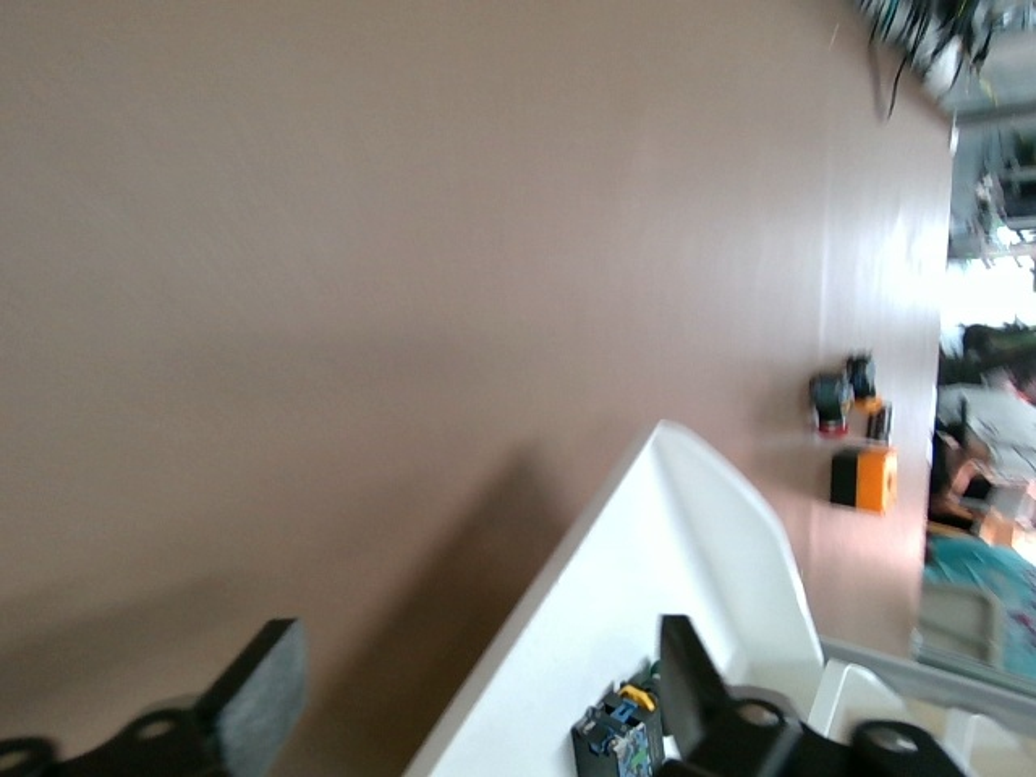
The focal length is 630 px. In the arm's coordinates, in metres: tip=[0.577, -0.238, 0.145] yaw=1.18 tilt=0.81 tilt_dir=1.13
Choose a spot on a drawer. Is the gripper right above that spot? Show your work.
Drawer: at (680, 534)
Going straight down, the gripper lands at: (240, 514)
Offset right in the image ≈ 0.266 m
Offset up in the image ≈ -0.067 m
Image right, in the arm's axes = (cos(yaw), sin(yaw)) = (cos(1.18), sin(1.18)) = (0.381, 0.925)
Image up, in the arm's axes = (-sin(yaw), cos(yaw)) = (-0.925, 0.381)
Move = offset right * image right + offset up * image up = 0.266 * (0.381, 0.925) + (-0.067) * (-0.925, 0.381) = (0.163, 0.221) m
Goal = tip + move = (0.577, -0.238) + (0.163, 0.221) = (0.740, -0.017) m
Distance to move = sqrt(0.163^2 + 0.221^2) = 0.275 m
Lined up (within 0.02 m)? 0.275 >= 0.02, so no
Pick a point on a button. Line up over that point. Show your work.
Button: at (619, 742)
Going straight down, the gripper lands at: (240, 514)
Offset right in the image ≈ 0.160 m
Offset up in the image ≈ -0.152 m
Image right, in the arm's axes = (cos(yaw), sin(yaw)) = (cos(1.18), sin(1.18)) = (0.381, 0.925)
Image up, in the arm's axes = (-sin(yaw), cos(yaw)) = (-0.925, 0.381)
Move = offset right * image right + offset up * image up = 0.160 * (0.381, 0.925) + (-0.152) * (-0.925, 0.381) = (0.202, 0.090) m
Goal = tip + move = (0.577, -0.238) + (0.202, 0.090) = (0.779, -0.148) m
Distance to move = sqrt(0.202^2 + 0.090^2) = 0.221 m
Already lined up (within 0.02 m)? 0.221 >= 0.02, so no
